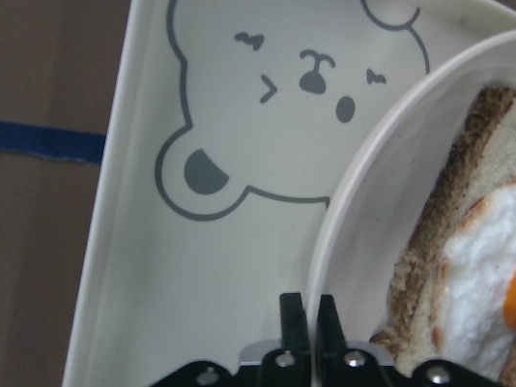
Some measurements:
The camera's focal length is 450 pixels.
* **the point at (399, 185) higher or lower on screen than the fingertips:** higher
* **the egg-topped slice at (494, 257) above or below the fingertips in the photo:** above
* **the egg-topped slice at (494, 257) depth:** 16.5 cm
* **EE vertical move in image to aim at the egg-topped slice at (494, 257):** up
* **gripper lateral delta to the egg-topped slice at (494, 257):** 7.0 cm to the right
